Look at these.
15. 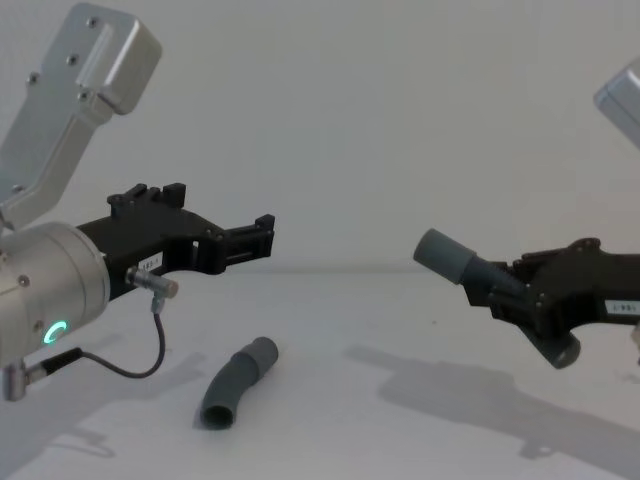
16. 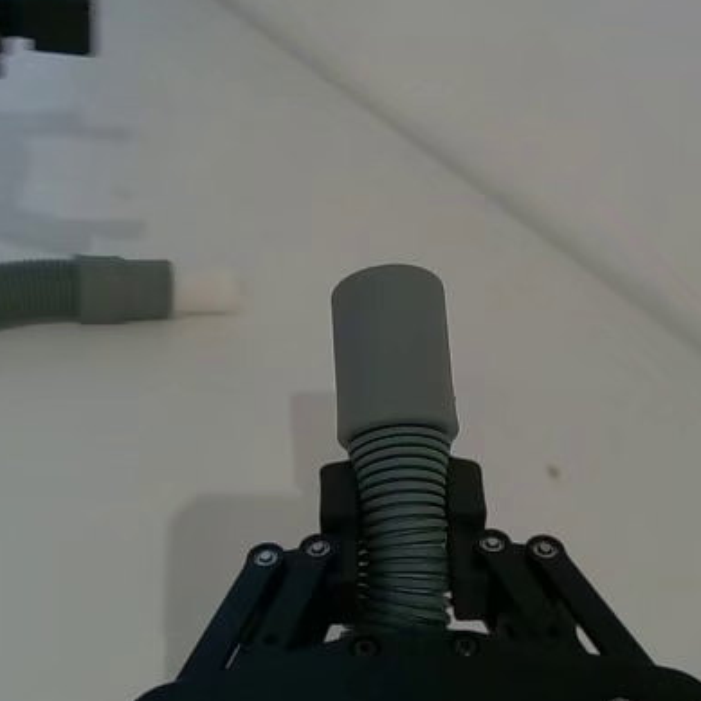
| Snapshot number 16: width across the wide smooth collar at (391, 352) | 28 mm |
